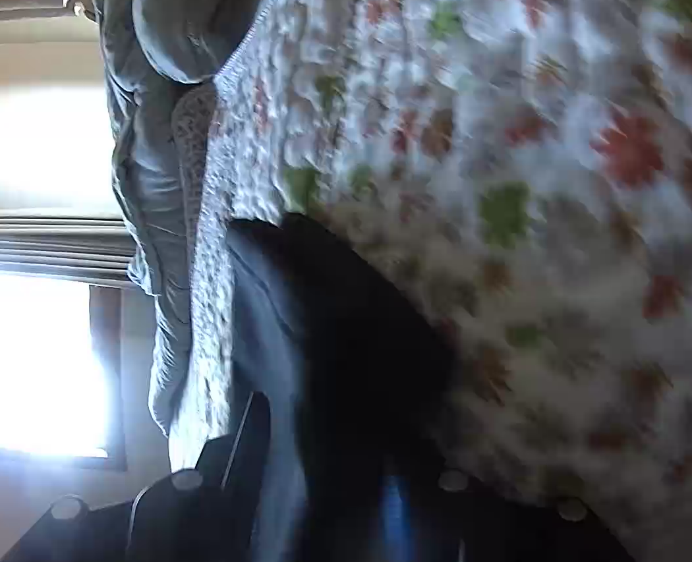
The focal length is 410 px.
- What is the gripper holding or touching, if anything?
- A dark piece of fabric, it seems.
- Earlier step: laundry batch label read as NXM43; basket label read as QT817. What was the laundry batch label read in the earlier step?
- The laundry batch label was NXM43.
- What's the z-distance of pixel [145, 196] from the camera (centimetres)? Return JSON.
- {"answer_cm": 77.3}
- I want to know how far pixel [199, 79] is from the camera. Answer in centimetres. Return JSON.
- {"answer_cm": 49.4}
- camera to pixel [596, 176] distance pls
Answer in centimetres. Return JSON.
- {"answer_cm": 6.4}
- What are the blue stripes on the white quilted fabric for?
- It has leaf or flower shapes, not blue stripes.
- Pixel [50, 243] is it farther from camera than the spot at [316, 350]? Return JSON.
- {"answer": true}
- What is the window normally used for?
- Letting in light and air.
